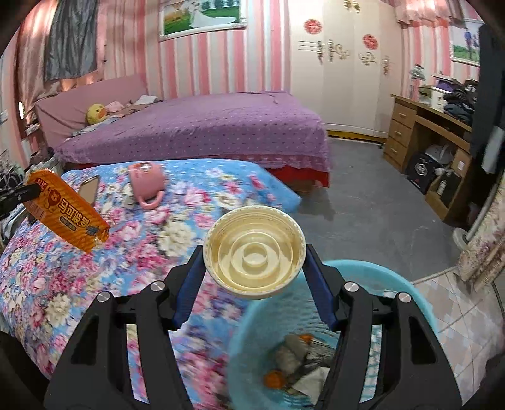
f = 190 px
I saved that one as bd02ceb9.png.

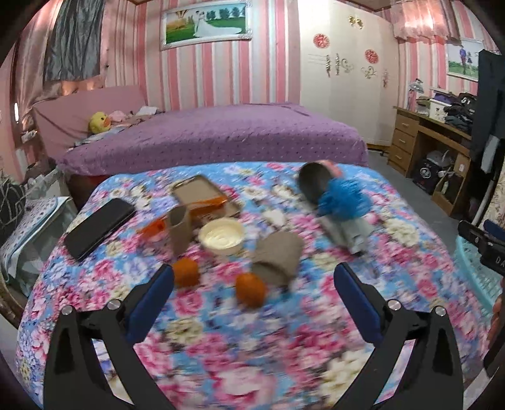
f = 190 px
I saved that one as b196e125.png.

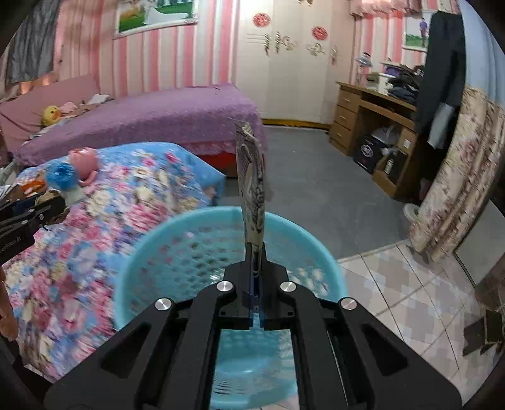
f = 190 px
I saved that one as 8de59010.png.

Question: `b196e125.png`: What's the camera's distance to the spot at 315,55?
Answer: ~170.4 centimeters

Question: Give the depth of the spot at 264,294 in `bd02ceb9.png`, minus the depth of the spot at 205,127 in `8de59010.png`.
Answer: -87.2 centimeters

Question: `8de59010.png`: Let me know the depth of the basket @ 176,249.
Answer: ~25.9 centimeters

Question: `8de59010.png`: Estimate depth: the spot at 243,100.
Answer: ~111.6 centimeters

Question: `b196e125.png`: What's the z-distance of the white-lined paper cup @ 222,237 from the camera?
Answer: ~26.2 centimeters

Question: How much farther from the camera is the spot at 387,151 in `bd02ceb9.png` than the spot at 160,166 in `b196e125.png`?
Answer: 78.6 centimeters

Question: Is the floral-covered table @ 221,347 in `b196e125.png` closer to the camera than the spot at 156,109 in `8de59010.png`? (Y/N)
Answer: Y

